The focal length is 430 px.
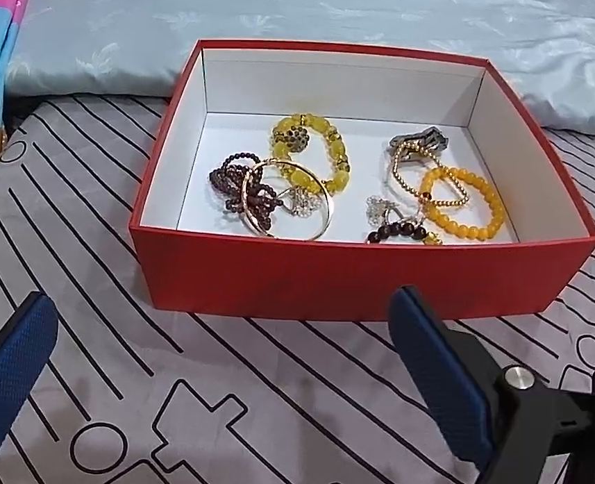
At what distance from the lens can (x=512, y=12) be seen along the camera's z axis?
47.4cm

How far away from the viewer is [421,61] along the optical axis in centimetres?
29.5

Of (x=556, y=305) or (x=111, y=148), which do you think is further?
(x=111, y=148)

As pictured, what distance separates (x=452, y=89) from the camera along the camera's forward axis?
1.027 feet

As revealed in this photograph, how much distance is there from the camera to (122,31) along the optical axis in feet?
1.093

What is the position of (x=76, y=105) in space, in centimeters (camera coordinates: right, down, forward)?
(-18.8, -11.4, 31.6)

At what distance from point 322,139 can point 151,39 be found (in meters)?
0.175

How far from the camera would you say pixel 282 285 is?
0.191m

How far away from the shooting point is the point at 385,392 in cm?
19.6

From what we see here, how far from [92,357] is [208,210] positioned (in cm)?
11.5

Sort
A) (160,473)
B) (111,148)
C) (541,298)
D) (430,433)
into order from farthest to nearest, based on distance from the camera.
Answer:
(111,148)
(541,298)
(430,433)
(160,473)

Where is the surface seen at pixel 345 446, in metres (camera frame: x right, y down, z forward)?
(0.025, 0.094, 0.179)

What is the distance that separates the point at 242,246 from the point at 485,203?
195 millimetres

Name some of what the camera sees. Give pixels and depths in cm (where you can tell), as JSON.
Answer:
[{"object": "red box", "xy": [358, 280], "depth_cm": 18.8}, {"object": "dark purple bracelet", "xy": [232, 190]}, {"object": "yellow bead bracelet", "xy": [309, 152]}, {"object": "gold bangle", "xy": [292, 204]}, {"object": "orange bead bracelet", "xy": [462, 204]}]

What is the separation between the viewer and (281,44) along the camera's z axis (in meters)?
0.285

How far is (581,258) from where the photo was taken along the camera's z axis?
0.190 meters

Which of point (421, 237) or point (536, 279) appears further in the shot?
point (421, 237)

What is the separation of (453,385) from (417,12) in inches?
17.58
